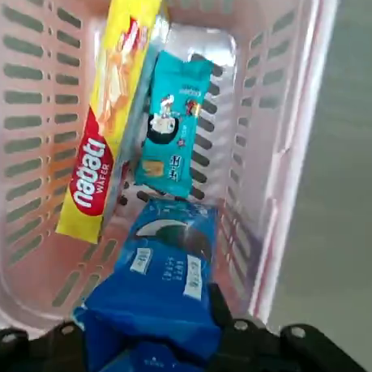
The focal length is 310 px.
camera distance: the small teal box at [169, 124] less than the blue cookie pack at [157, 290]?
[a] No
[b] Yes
[a] No
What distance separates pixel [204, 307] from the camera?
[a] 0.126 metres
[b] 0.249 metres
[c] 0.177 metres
[a] 0.126 metres
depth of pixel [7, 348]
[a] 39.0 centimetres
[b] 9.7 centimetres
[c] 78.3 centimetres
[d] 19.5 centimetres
[b] 9.7 centimetres
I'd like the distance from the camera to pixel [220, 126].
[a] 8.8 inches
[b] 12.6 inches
[b] 12.6 inches
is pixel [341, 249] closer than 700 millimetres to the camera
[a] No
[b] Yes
[b] Yes
